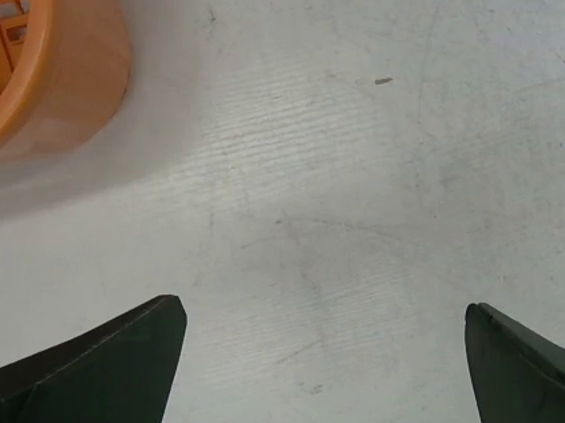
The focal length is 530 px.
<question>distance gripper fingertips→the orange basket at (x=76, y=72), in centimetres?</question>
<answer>Straight-line range from the fingertips to the orange basket at (x=76, y=72): 18.2 cm.</answer>
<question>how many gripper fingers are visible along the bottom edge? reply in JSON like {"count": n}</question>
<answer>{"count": 2}</answer>
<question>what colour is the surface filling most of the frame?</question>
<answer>The surface is a light grey, off-white colour.</answer>
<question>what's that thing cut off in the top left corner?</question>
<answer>It's part of an orange plastic basket or similar container.</answer>
